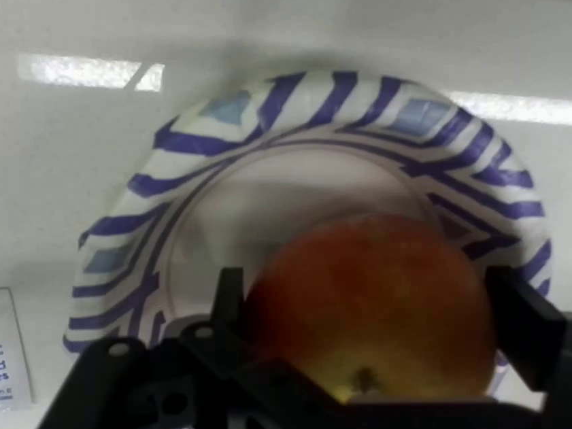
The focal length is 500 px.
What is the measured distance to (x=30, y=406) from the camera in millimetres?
184

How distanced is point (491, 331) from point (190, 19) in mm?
122

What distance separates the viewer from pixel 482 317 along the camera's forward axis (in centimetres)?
13.6

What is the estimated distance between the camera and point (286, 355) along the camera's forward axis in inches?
5.14

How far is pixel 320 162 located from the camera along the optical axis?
0.164 metres

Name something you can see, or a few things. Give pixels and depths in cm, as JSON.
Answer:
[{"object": "small round white plate", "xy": [303, 111], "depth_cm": 12.3}]

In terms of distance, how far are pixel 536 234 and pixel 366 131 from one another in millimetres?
61

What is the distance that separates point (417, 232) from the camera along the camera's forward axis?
0.139 m

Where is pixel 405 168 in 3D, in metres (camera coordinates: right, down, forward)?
(0.038, -0.015, 0.162)

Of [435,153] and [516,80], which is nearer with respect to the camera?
[435,153]

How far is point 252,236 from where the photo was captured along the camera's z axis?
170 millimetres

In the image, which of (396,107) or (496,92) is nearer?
(396,107)

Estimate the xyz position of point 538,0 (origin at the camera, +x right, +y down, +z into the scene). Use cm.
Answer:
(7.8, -6.6, 15.9)

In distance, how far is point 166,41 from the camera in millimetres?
145

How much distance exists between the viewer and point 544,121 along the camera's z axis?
17.5cm

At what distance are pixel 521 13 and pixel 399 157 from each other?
0.058 m

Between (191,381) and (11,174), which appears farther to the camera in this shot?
(11,174)

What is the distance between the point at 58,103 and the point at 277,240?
81mm
